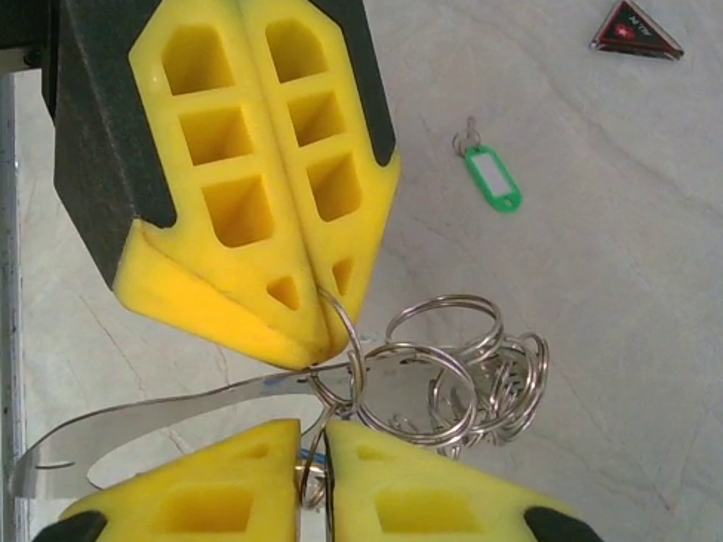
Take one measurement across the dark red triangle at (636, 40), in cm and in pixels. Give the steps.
Actual span ≈ 5.1 cm
Edge pixels: (606, 20), (664, 58)
Span in pixels = √((664 - 606)² + (58 - 20)²) = 69 px
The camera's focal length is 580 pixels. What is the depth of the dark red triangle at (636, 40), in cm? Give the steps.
Distance from the camera = focal length × actual span / span in pixels = 580 × 5.1 / 69 = 42.9 cm
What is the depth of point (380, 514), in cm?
6.6
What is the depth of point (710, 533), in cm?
26.4
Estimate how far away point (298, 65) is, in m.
0.10
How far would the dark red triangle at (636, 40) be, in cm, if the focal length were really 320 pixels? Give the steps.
Distance from the camera = focal length × actual span / span in pixels = 320 × 5.1 / 69 = 23.7 cm
